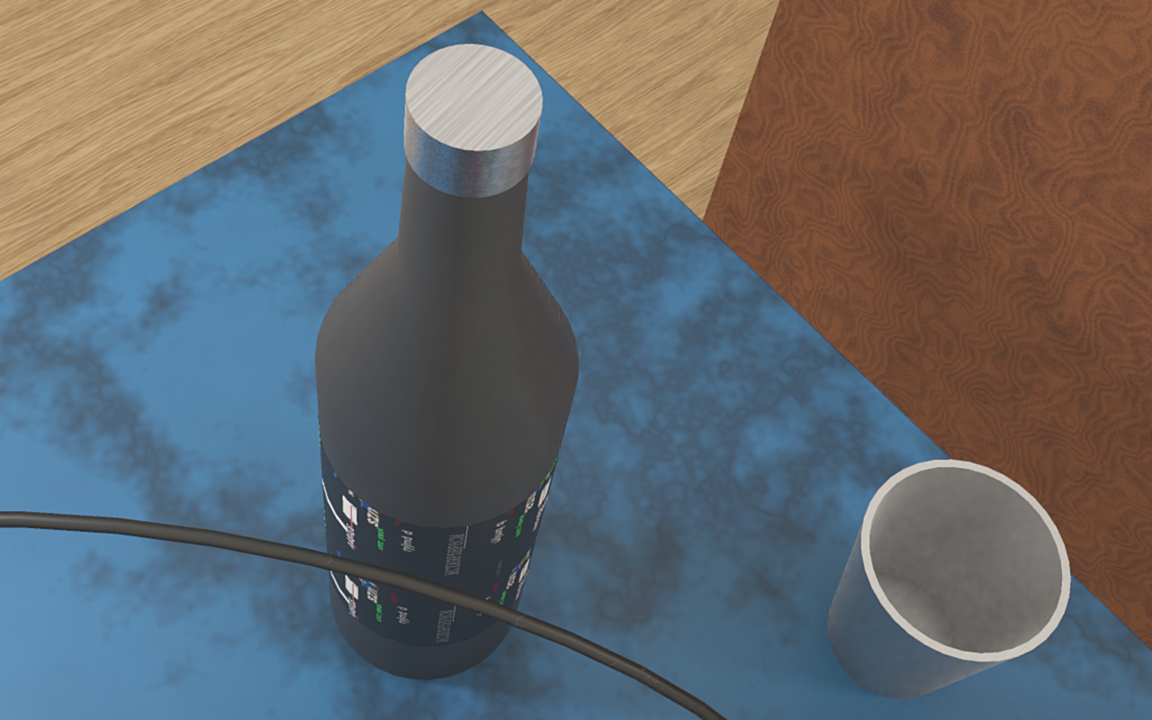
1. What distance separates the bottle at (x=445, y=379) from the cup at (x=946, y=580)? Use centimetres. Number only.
29.3
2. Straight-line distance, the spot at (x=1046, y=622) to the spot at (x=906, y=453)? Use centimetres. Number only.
13.5
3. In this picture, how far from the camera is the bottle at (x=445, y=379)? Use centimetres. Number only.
37.1
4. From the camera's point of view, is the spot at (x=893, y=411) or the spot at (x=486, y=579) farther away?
spot at (x=893, y=411)
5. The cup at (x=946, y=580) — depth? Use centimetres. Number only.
58.2
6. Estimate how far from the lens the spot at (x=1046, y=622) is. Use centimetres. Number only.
50.7
